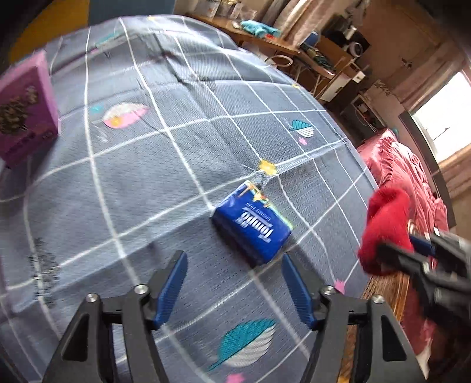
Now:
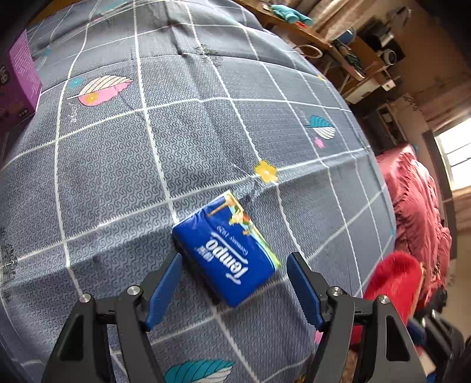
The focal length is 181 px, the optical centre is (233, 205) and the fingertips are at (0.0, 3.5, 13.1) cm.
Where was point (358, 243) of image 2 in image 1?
[350, 215]
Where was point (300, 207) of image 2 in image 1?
[298, 190]
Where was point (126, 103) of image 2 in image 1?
[149, 125]
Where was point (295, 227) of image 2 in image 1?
[297, 205]
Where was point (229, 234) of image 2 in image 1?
[255, 207]
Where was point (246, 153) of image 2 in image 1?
[250, 156]
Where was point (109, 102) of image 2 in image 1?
[133, 124]
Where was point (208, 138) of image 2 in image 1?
[221, 147]
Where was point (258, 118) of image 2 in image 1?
[253, 129]
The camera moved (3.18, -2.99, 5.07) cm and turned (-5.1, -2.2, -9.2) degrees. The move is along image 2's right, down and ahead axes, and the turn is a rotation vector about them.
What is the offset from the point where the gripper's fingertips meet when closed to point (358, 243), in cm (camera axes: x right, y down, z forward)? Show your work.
Same point in image 1: (350, 215)
Lens distortion: too large to triangulate
Estimated depth ~ 22.6 cm
Right of the camera ~ 19.2 cm
Down from the camera ~ 5.8 cm
Offset = (right, down, depth) - fingertips = (19.2, 5.8, 22.6) - (0.0, 3.5, 13.1) = (19.2, 2.3, 9.5) cm
Between the fingers? no
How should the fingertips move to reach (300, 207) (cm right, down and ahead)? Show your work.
Same point in image 1: (298, 190)
Lens distortion: small
Corrected for the turn = (298, 190) rotated by (5.1, 2.2, 9.2) degrees = (309, 185)
Shift in y = 185 - 207 = -22 px
Pixels from centre = 185 - 205 = -20 px
Depth = (focal length * move down - pixels from centre * move ahead) / shift = (181 * (-2.99) - (-20) * 5.07) / (-22) = (-541.19 - (-101.4)) / (-22) = -439.79 / (-22) = 20.0 cm
Right of the camera ~ 7.8 cm
Down from the camera ~ 0.2 cm
Offset = (right, down, depth) - fingertips = (7.8, 0.2, 20.0) - (0.0, 3.5, 13.1) = (7.8, -3.3, 6.9) cm
Between the fingers? no
